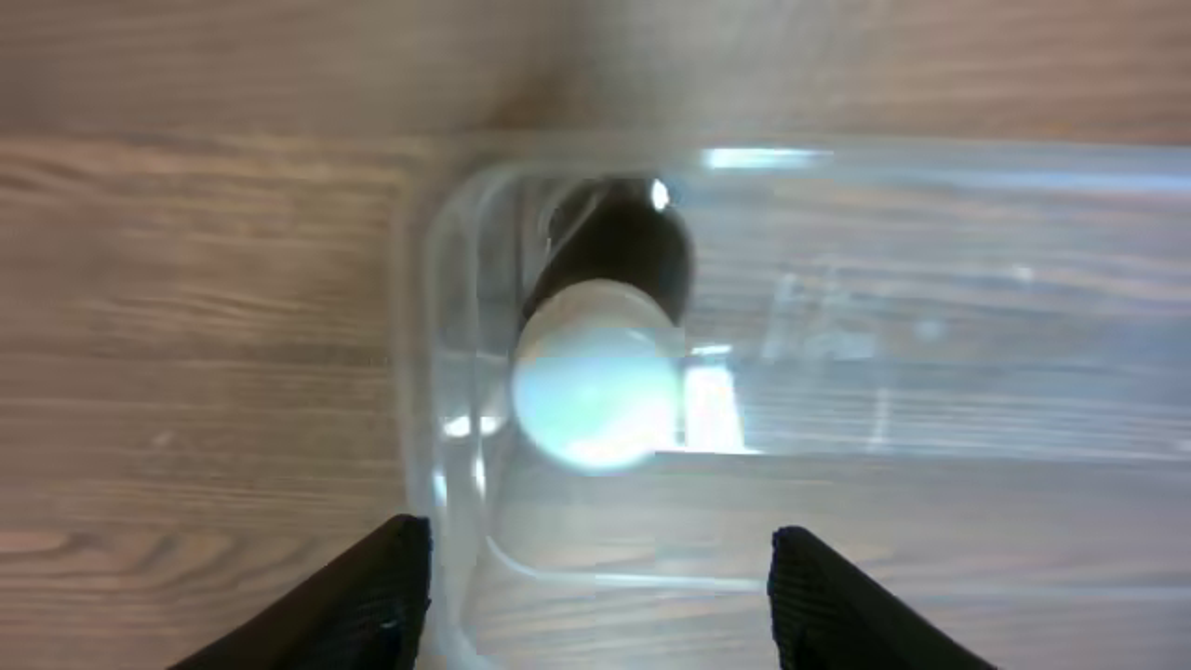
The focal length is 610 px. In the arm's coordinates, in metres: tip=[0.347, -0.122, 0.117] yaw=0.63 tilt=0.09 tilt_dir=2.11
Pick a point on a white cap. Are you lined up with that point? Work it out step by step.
White cap: pixel (596, 373)
Where the gripper would land: (593, 298)
Error right in the image: about 0.000 m
Error up in the image: about 0.024 m (as if seen from straight overhead; perspective puts the point's pixel below the landing spot)
Image right, in the arm's axes = (cos(yaw), sin(yaw)) = (cos(0.63), sin(0.63)) = (0.808, 0.589)
Image up, in the arm's axes = (-sin(yaw), cos(yaw)) = (-0.589, 0.808)
Move = error right * image right + error up * image up = 0.000 * (0.808, 0.589) + 0.024 * (-0.589, 0.808) = (-0.014, 0.019) m
New position = tip + move = (0.347, -0.122) + (-0.014, 0.019) = (0.333, -0.103) m
Distance to move = sqrt((-0.014)^2 + 0.019^2) = 0.024 m
Lined up (within 0.02 m)? 0.024 >= 0.02, so no
